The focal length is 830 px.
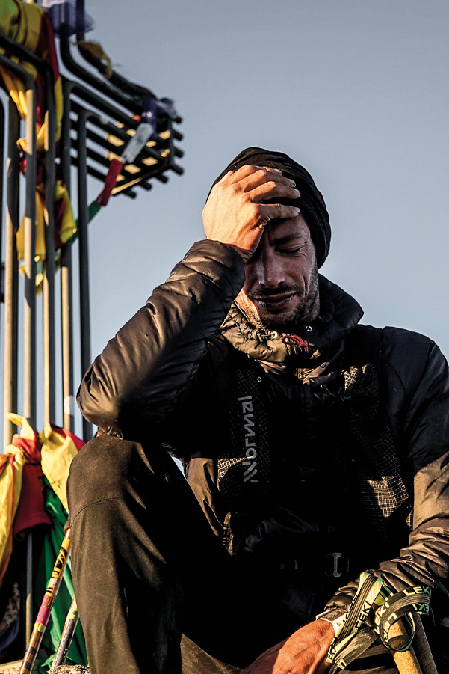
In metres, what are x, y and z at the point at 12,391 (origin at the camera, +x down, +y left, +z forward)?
(0.44, 1.71, 6.80)

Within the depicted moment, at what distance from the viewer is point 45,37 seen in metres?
7.56

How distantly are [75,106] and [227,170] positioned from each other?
6.06 m

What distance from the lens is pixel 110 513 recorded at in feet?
6.86

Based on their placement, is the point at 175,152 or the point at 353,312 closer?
the point at 353,312

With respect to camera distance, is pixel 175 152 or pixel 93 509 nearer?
pixel 93 509

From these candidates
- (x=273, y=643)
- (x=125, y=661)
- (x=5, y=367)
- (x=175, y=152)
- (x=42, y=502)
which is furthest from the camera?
(x=175, y=152)

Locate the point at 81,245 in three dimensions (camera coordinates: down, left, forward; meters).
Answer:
(-0.90, 1.40, 8.18)

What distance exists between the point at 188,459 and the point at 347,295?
79cm

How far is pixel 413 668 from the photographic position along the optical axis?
2.05m

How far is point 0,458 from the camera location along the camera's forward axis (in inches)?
217

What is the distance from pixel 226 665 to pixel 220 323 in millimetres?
981

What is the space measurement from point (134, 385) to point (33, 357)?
16.1 ft

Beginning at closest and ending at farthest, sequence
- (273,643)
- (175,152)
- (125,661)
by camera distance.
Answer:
(125,661) < (273,643) < (175,152)

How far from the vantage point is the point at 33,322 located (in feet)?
23.0

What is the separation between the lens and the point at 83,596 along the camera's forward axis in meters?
2.06

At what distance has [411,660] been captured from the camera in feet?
6.73

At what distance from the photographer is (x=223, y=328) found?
275cm

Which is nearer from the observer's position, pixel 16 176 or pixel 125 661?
pixel 125 661

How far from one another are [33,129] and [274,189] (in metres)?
5.22

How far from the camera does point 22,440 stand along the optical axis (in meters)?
5.72

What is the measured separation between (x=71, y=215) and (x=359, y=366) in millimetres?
5542

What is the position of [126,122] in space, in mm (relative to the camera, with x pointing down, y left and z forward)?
(-2353, 1075, 9050)
